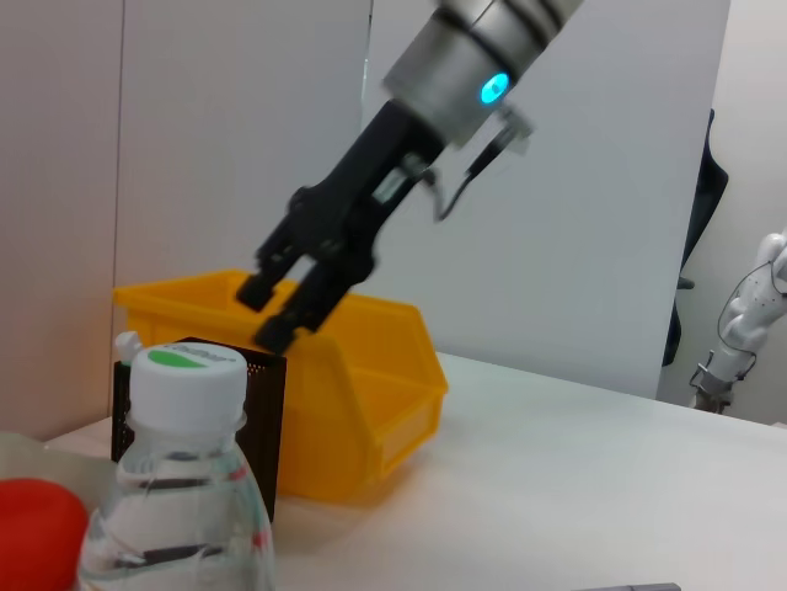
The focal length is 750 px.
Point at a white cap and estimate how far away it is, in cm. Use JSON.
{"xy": [187, 384], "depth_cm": 20.3}
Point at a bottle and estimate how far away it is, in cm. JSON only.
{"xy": [181, 522], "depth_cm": 21.2}
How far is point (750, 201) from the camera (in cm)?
241.6
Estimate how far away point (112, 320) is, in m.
0.613
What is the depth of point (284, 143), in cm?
78.9
